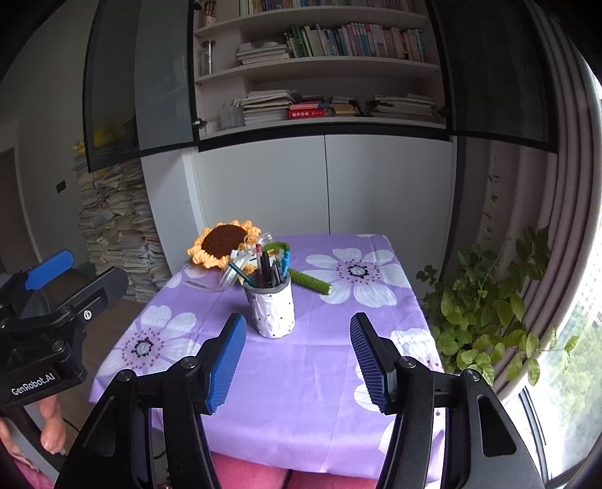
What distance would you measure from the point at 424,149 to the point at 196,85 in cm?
93.8

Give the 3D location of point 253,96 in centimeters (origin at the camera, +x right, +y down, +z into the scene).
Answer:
(-18.1, -63.2, 74.4)

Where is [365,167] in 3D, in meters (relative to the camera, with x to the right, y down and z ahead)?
(0.244, -0.329, 0.783)

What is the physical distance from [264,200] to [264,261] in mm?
599

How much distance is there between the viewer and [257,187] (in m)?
0.86

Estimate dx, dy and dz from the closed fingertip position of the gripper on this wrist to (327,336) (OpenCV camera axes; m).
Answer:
(0.045, 0.091, 0.229)

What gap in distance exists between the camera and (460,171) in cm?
73.5

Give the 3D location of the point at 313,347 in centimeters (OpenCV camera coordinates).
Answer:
(2.1, 14.0, 34.0)

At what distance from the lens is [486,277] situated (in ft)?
1.52

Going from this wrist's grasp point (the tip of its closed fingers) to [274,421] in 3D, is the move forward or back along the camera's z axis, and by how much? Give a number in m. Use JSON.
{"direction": "forward", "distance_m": 0.102}

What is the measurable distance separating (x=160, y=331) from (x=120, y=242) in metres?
1.11

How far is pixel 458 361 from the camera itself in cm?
46.9

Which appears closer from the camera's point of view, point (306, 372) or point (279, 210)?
point (306, 372)

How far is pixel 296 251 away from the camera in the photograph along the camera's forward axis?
0.63 m

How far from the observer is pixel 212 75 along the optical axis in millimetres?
666

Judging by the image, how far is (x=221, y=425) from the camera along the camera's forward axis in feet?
0.73

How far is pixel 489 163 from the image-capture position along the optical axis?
0.56 m

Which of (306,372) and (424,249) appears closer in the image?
(306,372)

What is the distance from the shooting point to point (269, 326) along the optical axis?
350 mm

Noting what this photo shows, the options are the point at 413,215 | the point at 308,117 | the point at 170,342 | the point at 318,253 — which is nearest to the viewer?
the point at 170,342

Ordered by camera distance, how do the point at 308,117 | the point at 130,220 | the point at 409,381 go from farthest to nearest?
the point at 130,220
the point at 308,117
the point at 409,381

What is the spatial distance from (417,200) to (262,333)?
0.78m

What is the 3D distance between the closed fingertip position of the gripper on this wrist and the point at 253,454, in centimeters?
20.5

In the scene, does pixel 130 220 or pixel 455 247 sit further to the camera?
pixel 130 220

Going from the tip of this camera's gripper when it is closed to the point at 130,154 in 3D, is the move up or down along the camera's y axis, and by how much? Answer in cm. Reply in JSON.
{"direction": "up", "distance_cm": 32.6}

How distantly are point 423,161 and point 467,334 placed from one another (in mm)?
628

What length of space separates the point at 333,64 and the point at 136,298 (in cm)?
174.0
